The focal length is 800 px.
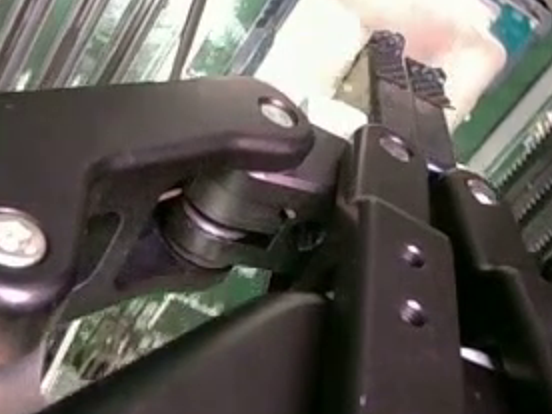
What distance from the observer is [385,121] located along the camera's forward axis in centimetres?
13.0

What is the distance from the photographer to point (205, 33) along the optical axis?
0.167m

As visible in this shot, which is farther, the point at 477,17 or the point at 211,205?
the point at 477,17

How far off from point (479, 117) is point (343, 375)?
0.379 ft

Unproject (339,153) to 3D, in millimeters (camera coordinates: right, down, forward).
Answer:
(10, -8, 122)

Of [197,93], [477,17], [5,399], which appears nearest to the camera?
[5,399]

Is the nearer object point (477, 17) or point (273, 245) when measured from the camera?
point (273, 245)

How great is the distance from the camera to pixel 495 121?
17.5 cm

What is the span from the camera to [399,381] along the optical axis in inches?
2.82

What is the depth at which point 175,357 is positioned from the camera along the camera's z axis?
2.88 inches

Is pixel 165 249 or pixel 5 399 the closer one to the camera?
pixel 5 399

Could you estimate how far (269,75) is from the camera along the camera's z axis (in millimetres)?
164

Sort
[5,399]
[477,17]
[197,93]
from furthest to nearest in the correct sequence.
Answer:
[477,17] > [197,93] > [5,399]

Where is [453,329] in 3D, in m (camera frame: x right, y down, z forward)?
(0.019, 0.013, 0.083)

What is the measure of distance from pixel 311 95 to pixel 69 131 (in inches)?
3.27

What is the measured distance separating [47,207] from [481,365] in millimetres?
51

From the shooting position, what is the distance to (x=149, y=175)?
0.095 metres

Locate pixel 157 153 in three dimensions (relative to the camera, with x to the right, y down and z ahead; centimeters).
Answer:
(-1.4, -0.6, 9.4)

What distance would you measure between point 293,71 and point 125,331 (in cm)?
9.4

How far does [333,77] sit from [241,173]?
63 millimetres

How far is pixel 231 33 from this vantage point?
0.166 metres

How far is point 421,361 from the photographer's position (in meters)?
0.076
